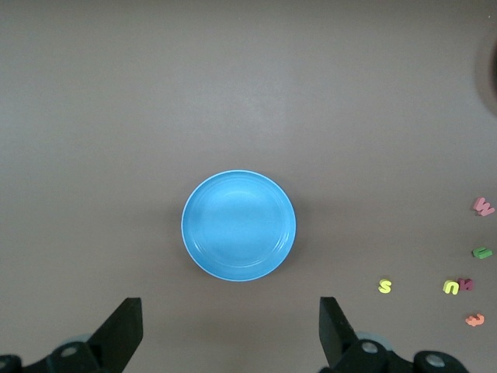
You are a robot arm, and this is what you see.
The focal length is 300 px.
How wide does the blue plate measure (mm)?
195 millimetres.
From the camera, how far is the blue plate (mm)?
538 millimetres.
